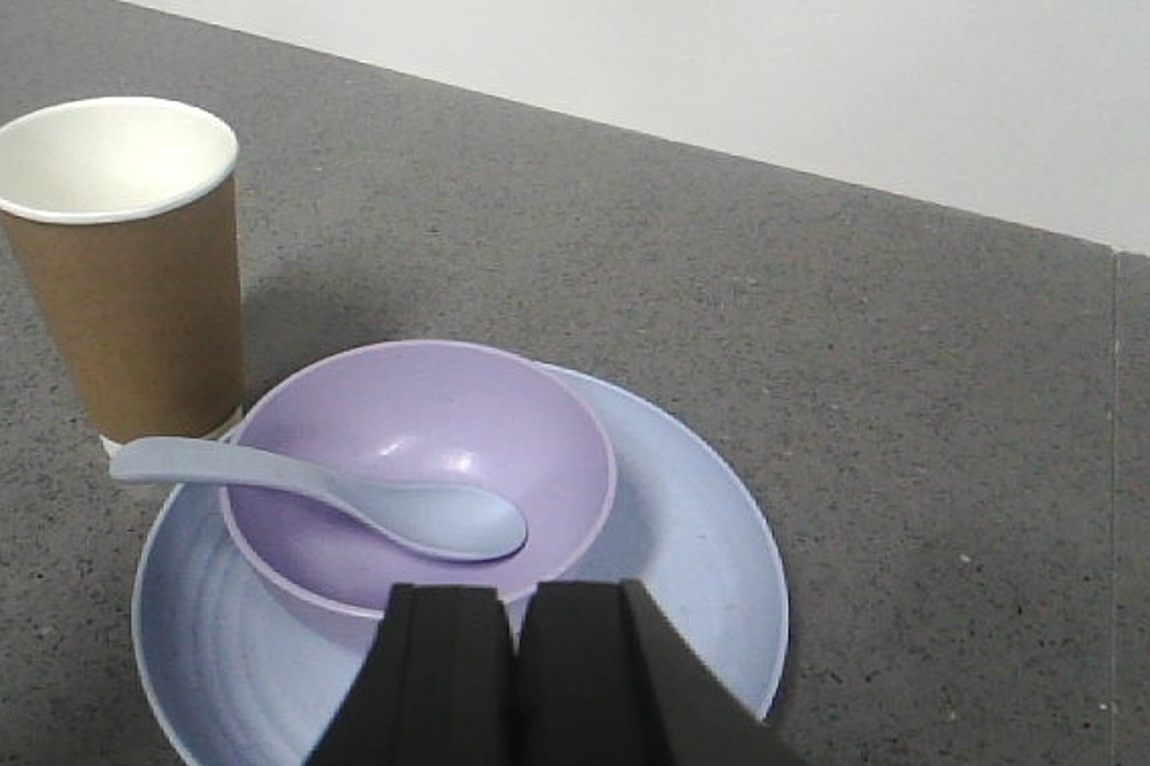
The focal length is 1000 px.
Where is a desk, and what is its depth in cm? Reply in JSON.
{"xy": [920, 385], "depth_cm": 49.2}
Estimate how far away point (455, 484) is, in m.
0.406
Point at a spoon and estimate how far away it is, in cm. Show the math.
Position in the image: (417, 510)
Endpoints: (110, 460), (525, 534)
Size in pixels = sqrt((525 - 110)^2 + (534 - 460)^2) = 422 px
True size: about 15.3 cm
Distance from the camera = focal length * true size / size in pixels = 1000 * 15.3 / 422 = 36.3 cm
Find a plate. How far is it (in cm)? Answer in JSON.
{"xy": [698, 585], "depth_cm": 37.3}
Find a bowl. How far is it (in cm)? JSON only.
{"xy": [457, 425], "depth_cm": 40.7}
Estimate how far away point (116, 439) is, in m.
0.418
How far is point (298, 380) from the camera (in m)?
0.378
